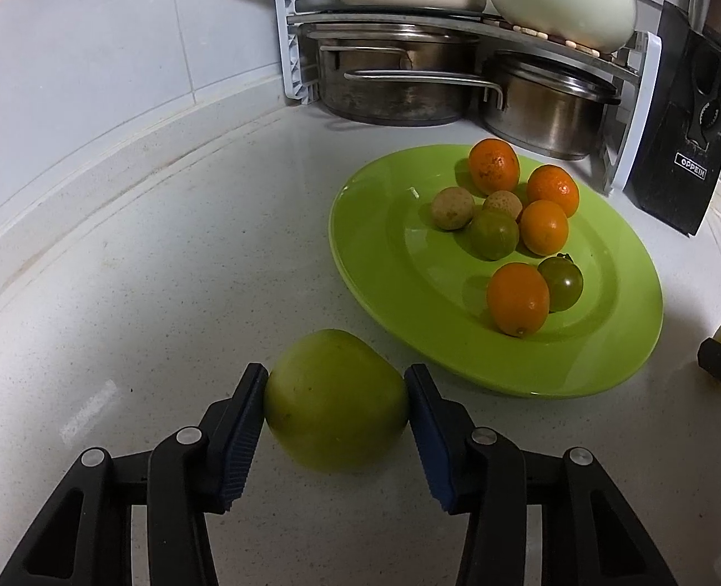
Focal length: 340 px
the camera and the green plate at pixel x=383, y=263 less than 30 cm apart?
yes
How big is the depth gap between the rack at pixel x=295, y=46 and pixel x=267, y=327?
From the viewpoint, the rack at pixel x=295, y=46 is farther than pixel x=267, y=327 by approximately 16.2 cm.
hey which is further back, the large green fruit at pixel x=336, y=399 or pixel x=164, y=20
Checking the large green fruit at pixel x=336, y=399 against pixel x=164, y=20, the farther from the camera turns out to be pixel x=164, y=20.
Pixel x=384, y=295 vs pixel x=537, y=511: is the first one nearer the camera?
no
What is the distance between the rack at pixel x=295, y=46 and the green plate at pixel x=383, y=263, measured point to point?
The real-world distance between the rack at pixel x=295, y=46 and the green plate at pixel x=383, y=263 is approximately 33.0 cm.
Estimate how far from the lens pixel x=394, y=561 is.
From the viewpoint of this photo, pixel x=394, y=561 is 9.3 cm away.
Could you work out the distance between pixel x=164, y=20 and the large green fruit at pixel x=336, y=399?
The actual distance between pixel x=164, y=20 and the large green fruit at pixel x=336, y=399 is close to 36.8 cm.
What's the range from the camera to pixel x=621, y=325?
Looking through the camera, pixel x=621, y=325 is about 14.5 cm away.
